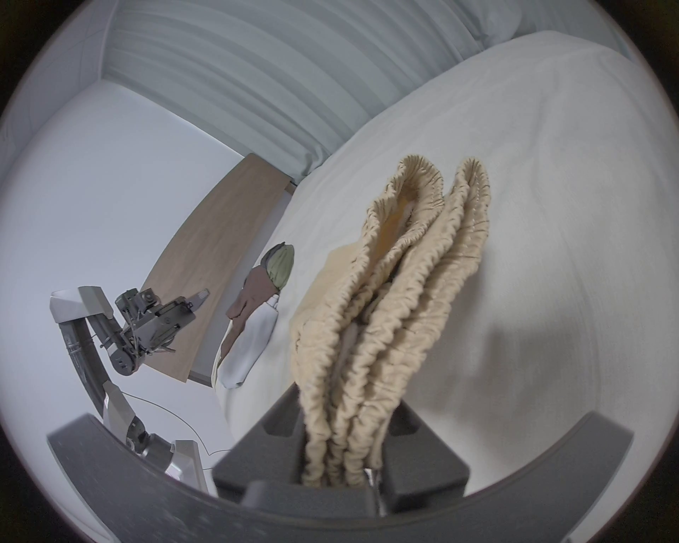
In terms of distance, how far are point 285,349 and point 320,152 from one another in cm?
127.2

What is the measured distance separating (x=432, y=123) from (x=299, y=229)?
528 millimetres

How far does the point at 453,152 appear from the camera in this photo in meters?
0.23

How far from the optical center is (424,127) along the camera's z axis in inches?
13.68

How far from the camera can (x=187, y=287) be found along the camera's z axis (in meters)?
0.77

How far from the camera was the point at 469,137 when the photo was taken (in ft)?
0.71

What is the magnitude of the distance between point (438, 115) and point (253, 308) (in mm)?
703

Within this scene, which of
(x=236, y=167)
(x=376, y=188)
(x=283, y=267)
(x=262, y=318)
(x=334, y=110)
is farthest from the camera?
(x=236, y=167)

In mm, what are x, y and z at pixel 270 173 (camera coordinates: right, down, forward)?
(-524, -756, 1246)

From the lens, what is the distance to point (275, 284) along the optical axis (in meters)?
0.51

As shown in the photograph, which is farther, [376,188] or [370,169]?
[370,169]

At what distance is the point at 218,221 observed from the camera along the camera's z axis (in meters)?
0.95

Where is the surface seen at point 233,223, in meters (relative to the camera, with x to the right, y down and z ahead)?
(-0.639, -0.298, 1.003)

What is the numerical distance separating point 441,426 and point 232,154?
171.5cm

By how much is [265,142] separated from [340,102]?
58.9 cm

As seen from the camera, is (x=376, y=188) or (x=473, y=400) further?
(x=376, y=188)

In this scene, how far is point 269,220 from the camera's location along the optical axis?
1.17 metres

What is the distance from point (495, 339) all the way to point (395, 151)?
45.4cm

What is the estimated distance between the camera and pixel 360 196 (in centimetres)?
40.5

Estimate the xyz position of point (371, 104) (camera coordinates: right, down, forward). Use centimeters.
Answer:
(18.4, -95.1, 80.2)

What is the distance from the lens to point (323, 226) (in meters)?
0.49

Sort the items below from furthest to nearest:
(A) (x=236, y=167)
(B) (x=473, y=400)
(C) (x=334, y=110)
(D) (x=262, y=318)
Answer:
(A) (x=236, y=167) → (C) (x=334, y=110) → (D) (x=262, y=318) → (B) (x=473, y=400)

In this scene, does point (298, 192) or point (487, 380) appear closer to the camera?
point (487, 380)
